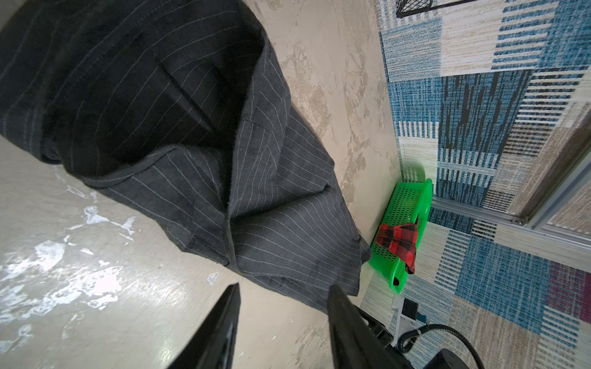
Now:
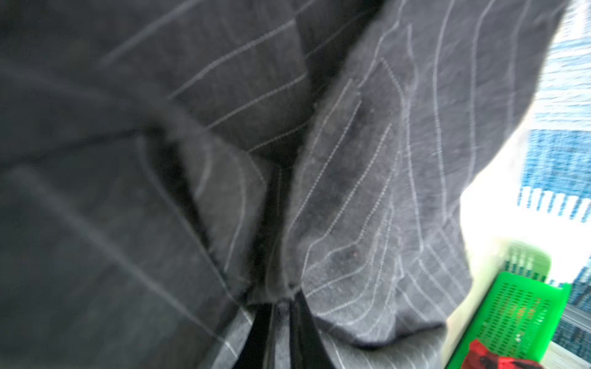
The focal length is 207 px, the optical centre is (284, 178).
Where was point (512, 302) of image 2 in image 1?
[403, 198]
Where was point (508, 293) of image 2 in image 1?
[400, 193]
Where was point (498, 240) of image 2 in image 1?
[387, 156]
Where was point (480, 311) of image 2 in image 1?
[387, 209]
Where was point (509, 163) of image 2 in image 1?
[376, 102]
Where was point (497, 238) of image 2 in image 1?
[385, 154]
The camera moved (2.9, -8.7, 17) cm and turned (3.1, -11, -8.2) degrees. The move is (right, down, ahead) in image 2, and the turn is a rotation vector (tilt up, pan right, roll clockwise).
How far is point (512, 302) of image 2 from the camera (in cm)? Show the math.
Same point in image 1: (403, 198)
Lens distortion: small, but non-square pixels can throw off triangulation
Depth ≈ 45.3 cm
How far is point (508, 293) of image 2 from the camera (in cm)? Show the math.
Same point in image 1: (400, 193)
Lens distortion: small, but non-square pixels can throw off triangulation
Depth ≈ 46.6 cm
